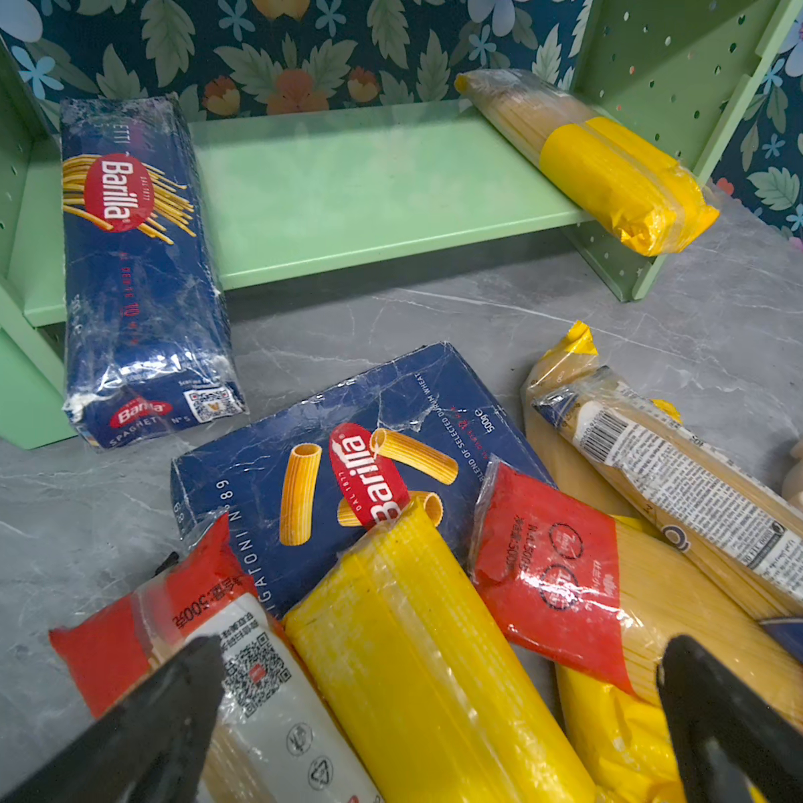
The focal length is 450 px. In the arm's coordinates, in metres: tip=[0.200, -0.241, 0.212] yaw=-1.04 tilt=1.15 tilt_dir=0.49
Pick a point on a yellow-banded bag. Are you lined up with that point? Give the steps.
Yellow-banded bag: at (385, 611)
Where the gripper would land if it went straight down: (413, 735)
Error right in the image ≈ -0.016 m
Error up in the image ≈ 0.045 m
Image right, in the arm's axes = (cos(yaw), sin(yaw)) = (cos(-1.04), sin(-1.04)) = (0.506, -0.862)
Image up, in the arm's axes = (-sin(yaw), cos(yaw)) = (0.862, 0.506)
Move = error right * image right + error up * image up = -0.016 * (0.506, -0.862) + 0.045 * (0.862, 0.506) = (0.031, 0.037) m
New position = tip + move = (0.200, -0.241) + (0.031, 0.037) = (0.231, -0.204) m
Distance to move = sqrt(0.031^2 + 0.037^2) = 0.048 m
Lined up (within 0.02 m)? 0.048 >= 0.02, so no
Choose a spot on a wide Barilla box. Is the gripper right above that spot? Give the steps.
Wide Barilla box: at (259, 479)
Where the gripper would land if it went straight down: (413, 735)
Error right in the image ≈ -0.097 m
Error up in the image ≈ 0.121 m
Image right, in the arm's axes = (cos(yaw), sin(yaw)) = (cos(-1.04), sin(-1.04)) = (0.506, -0.862)
Image up, in the arm's axes = (-sin(yaw), cos(yaw)) = (0.862, 0.506)
Move = error right * image right + error up * image up = -0.097 * (0.506, -0.862) + 0.121 * (0.862, 0.506) = (0.055, 0.145) m
New position = tip + move = (0.200, -0.241) + (0.055, 0.145) = (0.255, -0.096) m
Distance to move = sqrt(0.055^2 + 0.145^2) = 0.155 m
Lined up (within 0.02 m)? 0.155 >= 0.02, so no
